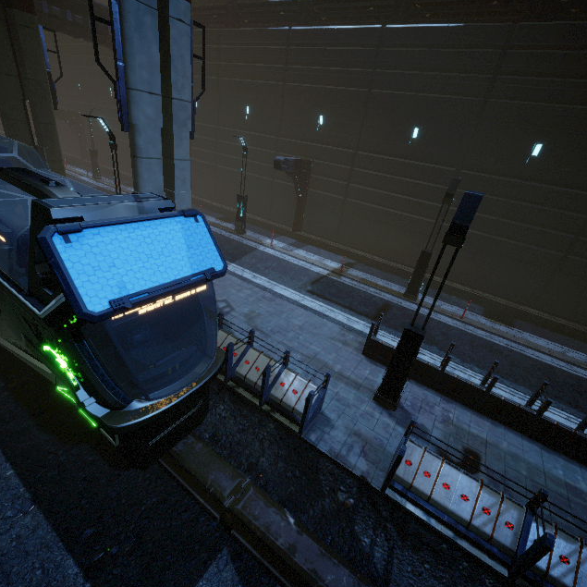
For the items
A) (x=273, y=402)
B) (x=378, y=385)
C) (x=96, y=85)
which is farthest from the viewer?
(x=96, y=85)

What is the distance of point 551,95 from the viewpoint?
42.7 feet

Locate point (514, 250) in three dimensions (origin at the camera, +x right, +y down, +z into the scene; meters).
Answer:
(11.51, -2.26, 15.45)

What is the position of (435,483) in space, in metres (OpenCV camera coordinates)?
(2.83, 3.79, 5.88)

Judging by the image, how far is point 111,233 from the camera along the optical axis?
4.29 meters

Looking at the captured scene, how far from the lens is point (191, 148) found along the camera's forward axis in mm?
25572

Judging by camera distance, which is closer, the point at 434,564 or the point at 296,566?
the point at 296,566

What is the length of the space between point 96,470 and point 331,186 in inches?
732

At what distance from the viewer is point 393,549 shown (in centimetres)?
577

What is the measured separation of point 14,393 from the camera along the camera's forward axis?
7954mm

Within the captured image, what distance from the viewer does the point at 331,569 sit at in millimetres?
5109

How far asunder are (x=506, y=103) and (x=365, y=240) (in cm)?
954

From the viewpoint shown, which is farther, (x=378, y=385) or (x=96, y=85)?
(x=96, y=85)

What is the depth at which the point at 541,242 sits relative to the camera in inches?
581

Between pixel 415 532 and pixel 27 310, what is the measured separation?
26.6 feet

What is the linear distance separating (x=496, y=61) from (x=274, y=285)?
47.5 feet

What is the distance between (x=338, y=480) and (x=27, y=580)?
5.71m

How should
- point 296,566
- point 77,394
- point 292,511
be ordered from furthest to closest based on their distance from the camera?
point 292,511, point 296,566, point 77,394

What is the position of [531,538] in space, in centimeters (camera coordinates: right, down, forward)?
(422, 433, 523)

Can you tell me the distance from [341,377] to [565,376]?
862cm

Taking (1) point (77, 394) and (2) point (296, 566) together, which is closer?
(1) point (77, 394)

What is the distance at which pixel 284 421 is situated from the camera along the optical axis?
23.4 ft

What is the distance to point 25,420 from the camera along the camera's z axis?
7.35m
